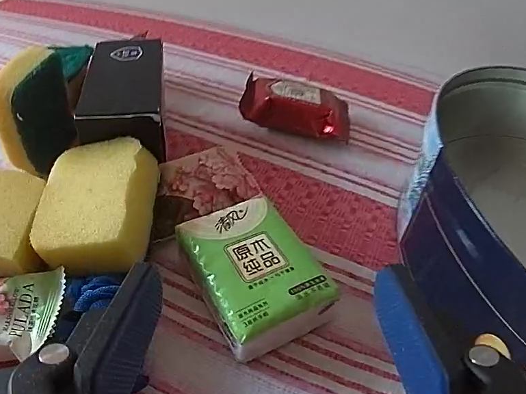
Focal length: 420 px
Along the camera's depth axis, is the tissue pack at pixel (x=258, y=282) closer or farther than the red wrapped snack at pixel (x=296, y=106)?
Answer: closer
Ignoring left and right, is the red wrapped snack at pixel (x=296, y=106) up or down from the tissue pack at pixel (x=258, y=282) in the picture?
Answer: up
